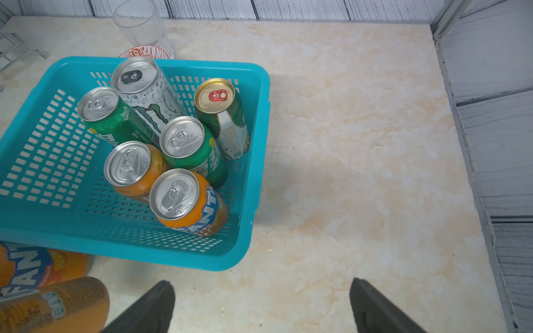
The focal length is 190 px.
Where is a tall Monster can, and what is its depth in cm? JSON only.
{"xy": [141, 83], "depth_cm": 20.9}
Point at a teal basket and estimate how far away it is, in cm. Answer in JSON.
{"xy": [63, 209], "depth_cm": 29.5}
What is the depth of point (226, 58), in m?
0.421
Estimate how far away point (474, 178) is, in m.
0.307
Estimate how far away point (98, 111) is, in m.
0.240
